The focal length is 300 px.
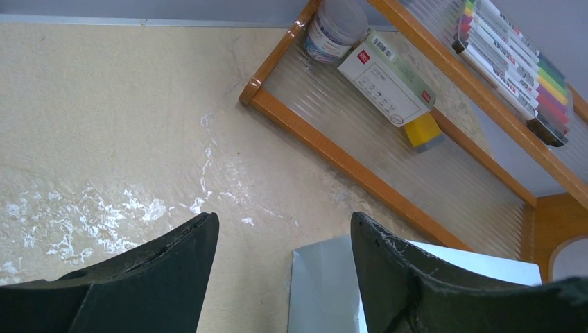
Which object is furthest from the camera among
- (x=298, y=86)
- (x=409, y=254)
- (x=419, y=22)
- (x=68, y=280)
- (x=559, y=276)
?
(x=559, y=276)

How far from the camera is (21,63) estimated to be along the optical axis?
0.783 ft

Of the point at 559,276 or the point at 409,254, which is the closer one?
the point at 409,254

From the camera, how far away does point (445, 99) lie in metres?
0.505

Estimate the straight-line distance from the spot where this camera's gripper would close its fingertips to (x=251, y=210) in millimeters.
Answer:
148

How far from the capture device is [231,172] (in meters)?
0.292

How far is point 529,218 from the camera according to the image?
491 millimetres

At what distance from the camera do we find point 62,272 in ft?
0.697

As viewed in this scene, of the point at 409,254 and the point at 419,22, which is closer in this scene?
the point at 409,254

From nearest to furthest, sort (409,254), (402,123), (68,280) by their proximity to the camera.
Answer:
(68,280)
(409,254)
(402,123)

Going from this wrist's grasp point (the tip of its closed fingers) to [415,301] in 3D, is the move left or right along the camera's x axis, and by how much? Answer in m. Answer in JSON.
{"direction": "right", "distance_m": 0.035}

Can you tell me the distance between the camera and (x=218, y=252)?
0.870 ft

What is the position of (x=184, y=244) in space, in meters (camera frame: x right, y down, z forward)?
(-0.039, 0.026, 0.104)

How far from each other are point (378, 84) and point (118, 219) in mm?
304

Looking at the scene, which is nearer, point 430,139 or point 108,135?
point 108,135

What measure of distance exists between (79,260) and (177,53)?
0.207 meters

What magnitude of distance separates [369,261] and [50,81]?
0.942 ft

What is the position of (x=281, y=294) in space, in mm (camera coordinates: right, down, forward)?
(-16, 117, 280)

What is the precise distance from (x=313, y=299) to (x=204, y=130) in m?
0.186

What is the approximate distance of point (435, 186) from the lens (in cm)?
42.1

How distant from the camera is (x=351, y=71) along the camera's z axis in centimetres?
36.3

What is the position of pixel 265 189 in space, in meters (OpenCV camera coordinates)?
(-0.033, 0.019, 0.303)

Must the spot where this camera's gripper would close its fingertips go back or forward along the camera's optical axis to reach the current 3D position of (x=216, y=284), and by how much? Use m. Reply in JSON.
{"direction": "forward", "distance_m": 0.109}

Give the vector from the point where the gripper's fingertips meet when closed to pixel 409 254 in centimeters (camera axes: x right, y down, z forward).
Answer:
(4.2, 0.2, -5.7)

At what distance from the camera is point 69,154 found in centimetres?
23.5

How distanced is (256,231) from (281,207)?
0.119ft

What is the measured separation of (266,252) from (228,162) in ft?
0.310
